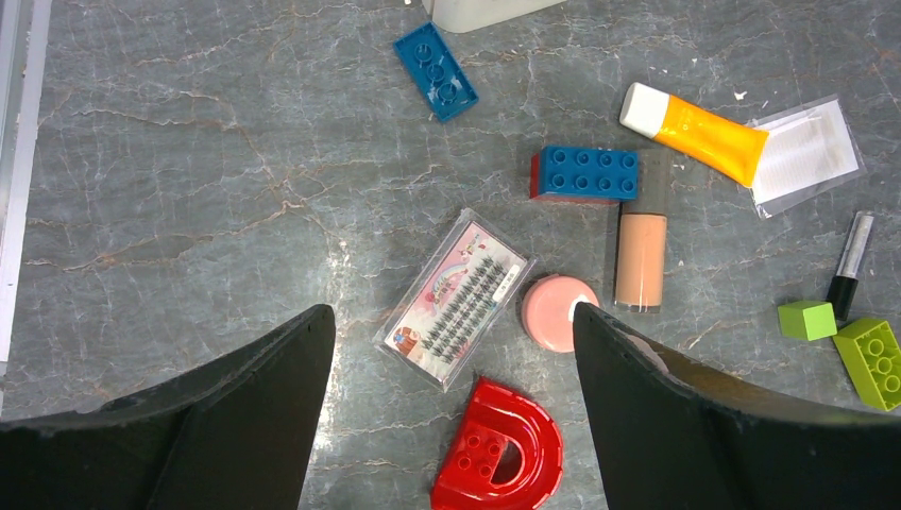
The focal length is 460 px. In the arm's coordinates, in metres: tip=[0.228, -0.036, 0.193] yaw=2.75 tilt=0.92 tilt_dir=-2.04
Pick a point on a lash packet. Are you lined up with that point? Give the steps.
Lash packet: at (458, 298)
Going straight down, the gripper lands at: (427, 290)
Gap right in the picture ~ 0.022 m
Gap up in the picture ~ -0.006 m
Picture right, in the arm's axes = (cos(yaw), sin(yaw)) = (cos(2.75), sin(2.75)) = (-0.924, 0.382)
Picture up, in the arm's axes = (-sin(yaw), cos(yaw)) = (-0.382, -0.924)
Move = gap right * picture right + gap up * picture up = 0.022 * (-0.924, 0.382) + (-0.006) * (-0.382, -0.924) = (-0.018, 0.014) m
New position = tip + move = (0.228, -0.036) + (-0.018, 0.014) = (0.210, -0.022) m
Distance to move = sqrt((-0.018)**2 + 0.014**2) = 0.023 m
Lined up (within 0.02 m)? 0.023 >= 0.02, so no
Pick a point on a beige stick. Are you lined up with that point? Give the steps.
Beige stick: at (641, 255)
Going straight down, the gripper lands at: (427, 290)
Gap right in the picture ~ 0.149 m
Gap up in the picture ~ 0.024 m
Picture right, in the arm's axes = (cos(yaw), sin(yaw)) = (cos(2.75), sin(2.75)) = (-0.924, 0.382)
Picture up, in the arm's axes = (-sin(yaw), cos(yaw)) = (-0.382, -0.924)
Move = gap right * picture right + gap up * picture up = 0.149 * (-0.924, 0.382) + 0.024 * (-0.382, -0.924) = (-0.147, 0.035) m
New position = tip + move = (0.228, -0.036) + (-0.147, 0.035) = (0.081, -0.001) m
Distance to move = sqrt((-0.147)**2 + 0.035**2) = 0.151 m
Lined up (within 0.02 m)? 0.151 >= 0.02, so no
